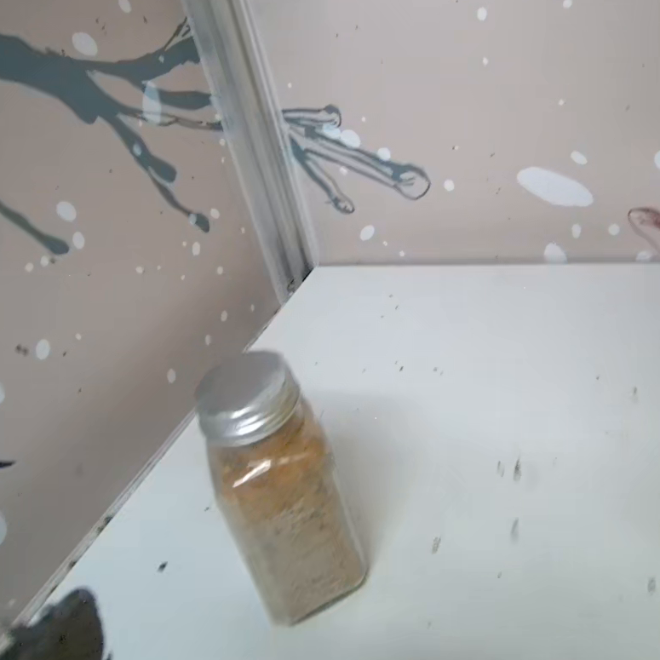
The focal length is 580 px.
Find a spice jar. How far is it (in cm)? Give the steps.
Position in the image: (286, 517)
Opposite edges: (236, 356), (315, 611)
Apparent size = √((315 − 236)² + (611 − 356)²) = 267 px
Actual size ≈ 11.9 cm
Distance = focal length × actual size ÷ apparent size = 580 × 11.9 ÷ 267 = 25.9 cm
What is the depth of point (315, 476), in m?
0.242
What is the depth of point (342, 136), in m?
0.556
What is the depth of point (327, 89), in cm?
53.9
